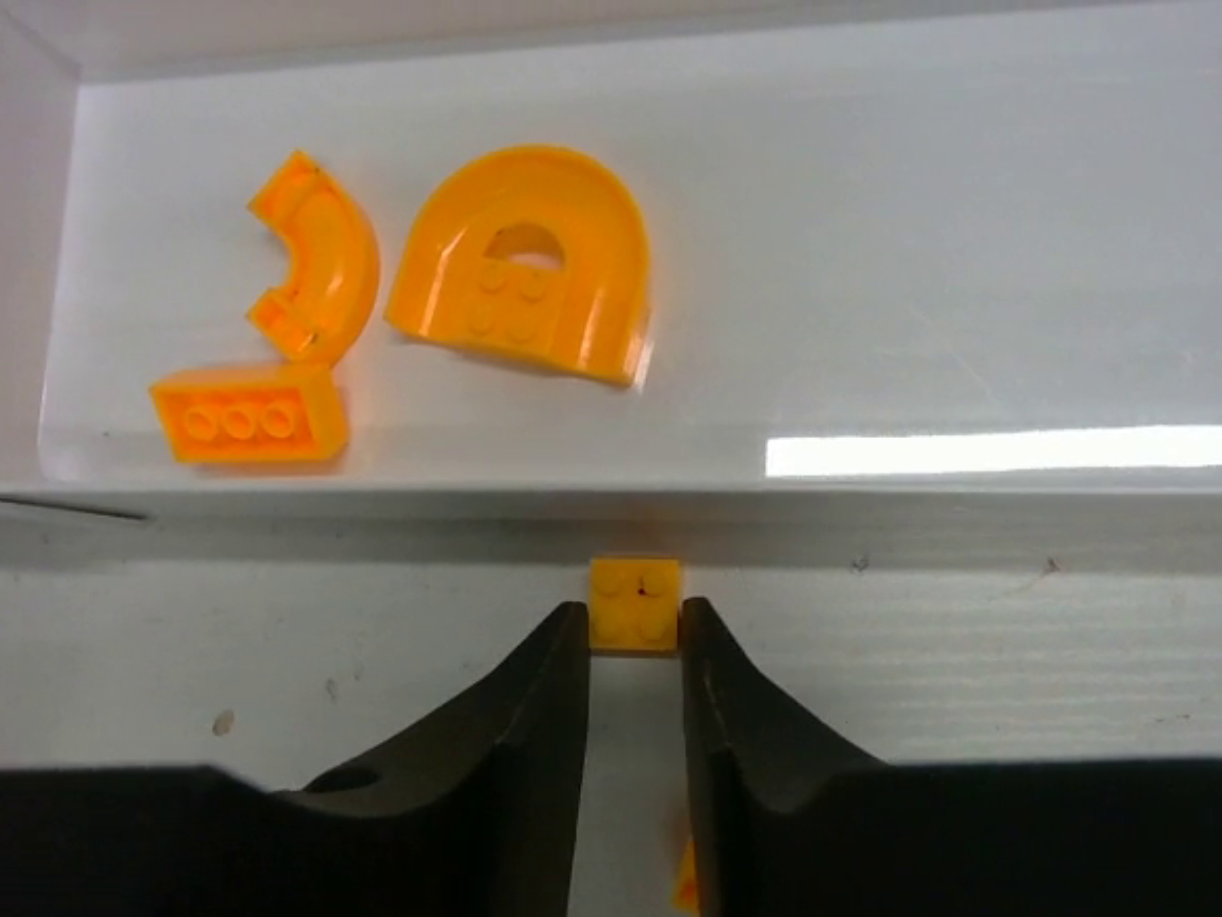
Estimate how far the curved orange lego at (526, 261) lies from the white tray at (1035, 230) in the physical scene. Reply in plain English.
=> About 0.094 m, straight-line.
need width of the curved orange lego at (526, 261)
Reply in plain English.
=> The curved orange lego at (526, 261): about 0.046 m.
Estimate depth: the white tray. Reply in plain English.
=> The white tray sits about 0.149 m away.
